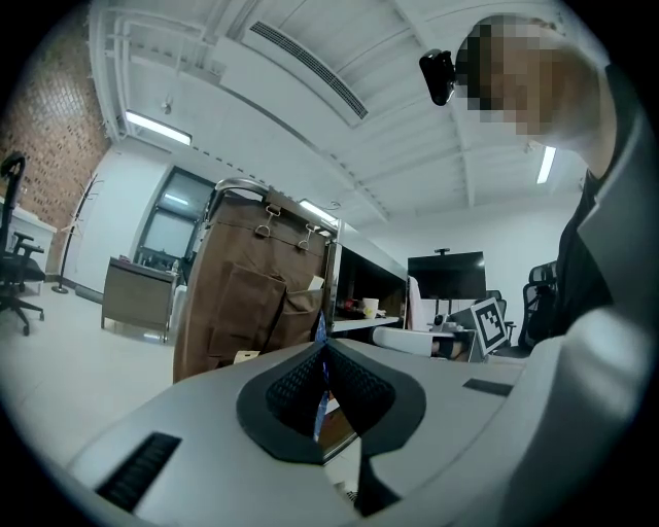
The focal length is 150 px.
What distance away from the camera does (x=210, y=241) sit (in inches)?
10.58

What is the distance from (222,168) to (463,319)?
11.526ft

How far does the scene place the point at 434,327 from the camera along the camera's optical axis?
0.671 ft

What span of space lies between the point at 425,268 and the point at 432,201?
143.1 cm

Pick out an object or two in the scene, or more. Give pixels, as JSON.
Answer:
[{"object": "packet", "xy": [321, 400]}]

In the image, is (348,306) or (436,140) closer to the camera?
(348,306)

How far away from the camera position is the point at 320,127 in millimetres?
1438

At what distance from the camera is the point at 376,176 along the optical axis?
2.47m

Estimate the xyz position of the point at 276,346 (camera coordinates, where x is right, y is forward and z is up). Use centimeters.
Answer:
(-10.9, 30.3, -18.5)

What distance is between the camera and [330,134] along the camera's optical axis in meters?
1.53

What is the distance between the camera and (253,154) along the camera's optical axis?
2082 millimetres

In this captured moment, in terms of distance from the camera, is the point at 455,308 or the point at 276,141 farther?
the point at 455,308

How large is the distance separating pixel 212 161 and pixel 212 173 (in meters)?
0.36

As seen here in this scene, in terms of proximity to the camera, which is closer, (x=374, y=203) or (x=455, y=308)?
(x=455, y=308)

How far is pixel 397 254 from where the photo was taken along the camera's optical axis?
10.214 ft

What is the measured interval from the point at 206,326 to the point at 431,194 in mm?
3541

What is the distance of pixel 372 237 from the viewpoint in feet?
12.16

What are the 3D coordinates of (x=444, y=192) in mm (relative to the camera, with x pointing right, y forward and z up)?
(2253, 2432, 1308)
